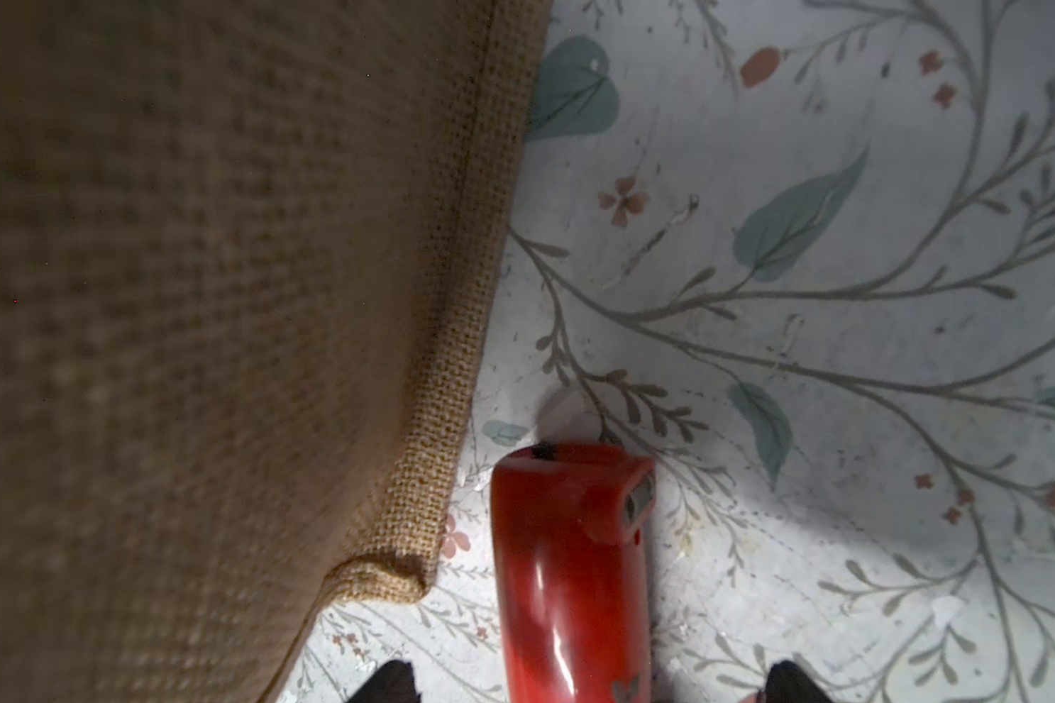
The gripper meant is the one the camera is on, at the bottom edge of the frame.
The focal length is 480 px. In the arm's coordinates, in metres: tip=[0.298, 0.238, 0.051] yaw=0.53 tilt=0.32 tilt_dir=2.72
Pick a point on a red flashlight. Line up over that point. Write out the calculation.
Red flashlight: pixel (570, 625)
Going straight down, the gripper lands at: (603, 664)
Error right in the picture ≈ -0.007 m
Error up in the picture ≈ 0.009 m
Picture right, in the arm's axes = (cos(yaw), sin(yaw)) = (cos(0.53), sin(0.53)) = (0.863, 0.506)
Picture up, in the arm's axes = (-sin(yaw), cos(yaw)) = (-0.506, 0.863)
Move = error right × picture right + error up × picture up = -0.007 × (0.863, 0.506) + 0.009 × (-0.506, 0.863) = (-0.011, 0.004) m
Target = tip + move = (0.298, 0.238) + (-0.011, 0.004) = (0.287, 0.242) m
Length of the move = √((-0.011)² + 0.004²) = 0.012 m
Lined up to begin with (within 0.02 m)? 0.012 < 0.02, so yes
